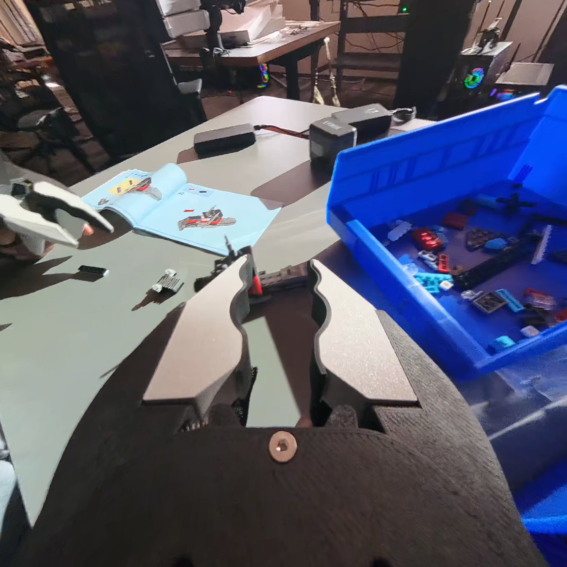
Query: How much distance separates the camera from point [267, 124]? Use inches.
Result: 22.1 in.
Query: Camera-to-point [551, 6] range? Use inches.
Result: 78.6 in.
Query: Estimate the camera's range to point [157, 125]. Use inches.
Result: 46.8 in.
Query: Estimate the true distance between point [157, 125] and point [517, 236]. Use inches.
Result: 58.3 in.
